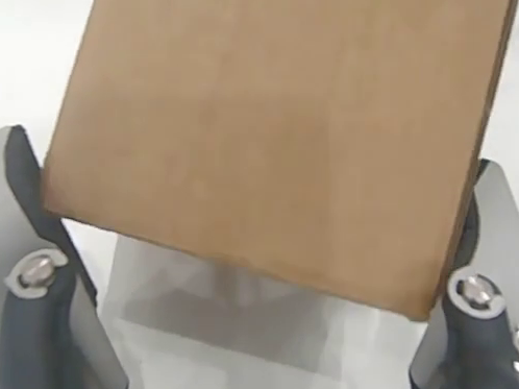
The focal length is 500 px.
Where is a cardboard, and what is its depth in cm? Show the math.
Pixel: (281, 87)
Endpoints: (89, 19), (481, 138)
Span in pixels = sqrt((481 - 89)**2 + (138 - 19)**2) = 410 px
Physical span ~ 8.3 cm
Distance = focal length * physical span / span in pixels = 500 * 8.3 / 410 = 10.1 cm
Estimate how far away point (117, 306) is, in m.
0.152
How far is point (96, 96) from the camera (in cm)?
10.0
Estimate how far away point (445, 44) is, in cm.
10.0
